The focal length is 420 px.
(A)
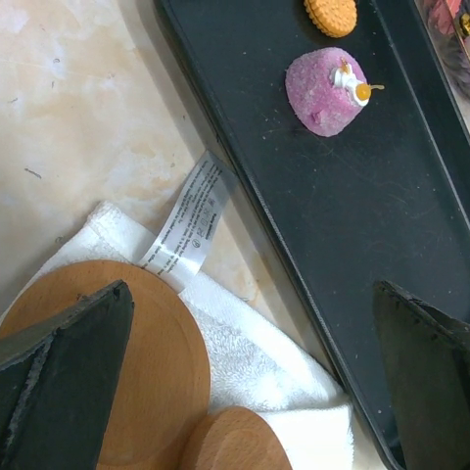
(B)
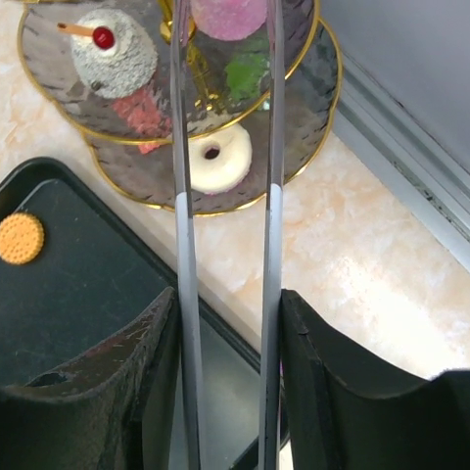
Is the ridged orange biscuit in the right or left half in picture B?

left

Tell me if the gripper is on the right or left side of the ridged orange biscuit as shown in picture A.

left

